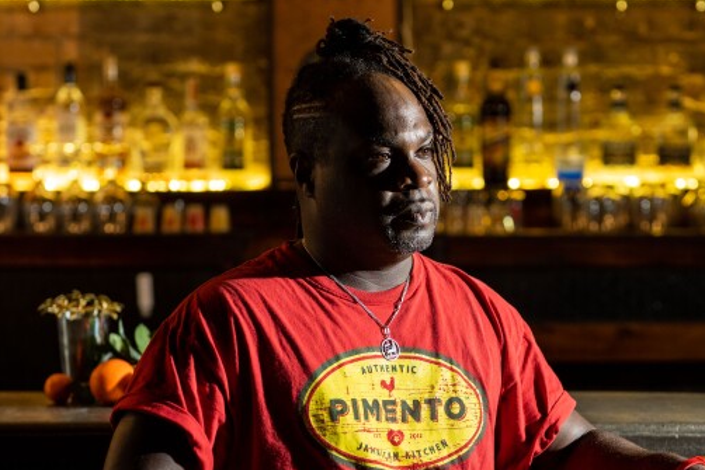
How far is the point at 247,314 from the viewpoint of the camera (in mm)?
1736

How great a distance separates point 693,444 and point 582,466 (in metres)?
0.33

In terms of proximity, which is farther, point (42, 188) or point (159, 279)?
point (42, 188)

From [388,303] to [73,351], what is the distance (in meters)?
0.82

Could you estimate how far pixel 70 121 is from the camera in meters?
4.71

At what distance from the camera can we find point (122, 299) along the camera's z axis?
12.5 ft

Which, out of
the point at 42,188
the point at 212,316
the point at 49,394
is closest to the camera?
the point at 212,316

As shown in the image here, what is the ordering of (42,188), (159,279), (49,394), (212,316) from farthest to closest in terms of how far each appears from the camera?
(42,188) → (159,279) → (49,394) → (212,316)

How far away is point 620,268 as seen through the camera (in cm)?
414

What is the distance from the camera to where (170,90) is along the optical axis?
485cm

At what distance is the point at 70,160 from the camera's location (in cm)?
472

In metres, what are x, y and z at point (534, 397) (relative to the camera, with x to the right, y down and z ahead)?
(0.23, 0.21, 1.92)

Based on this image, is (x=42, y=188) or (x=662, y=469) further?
(x=42, y=188)

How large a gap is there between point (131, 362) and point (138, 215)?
204 centimetres

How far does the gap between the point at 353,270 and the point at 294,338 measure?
14 centimetres

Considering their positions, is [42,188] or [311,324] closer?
[311,324]

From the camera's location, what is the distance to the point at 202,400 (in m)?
1.67

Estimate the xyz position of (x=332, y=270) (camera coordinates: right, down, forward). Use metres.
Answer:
(-0.02, 0.04, 1.85)

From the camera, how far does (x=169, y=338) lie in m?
1.71

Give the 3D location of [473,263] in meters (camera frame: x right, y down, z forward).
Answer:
(0.34, 0.08, 4.17)

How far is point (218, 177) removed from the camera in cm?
480

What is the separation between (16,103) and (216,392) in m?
3.26

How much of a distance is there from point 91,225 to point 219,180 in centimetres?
51
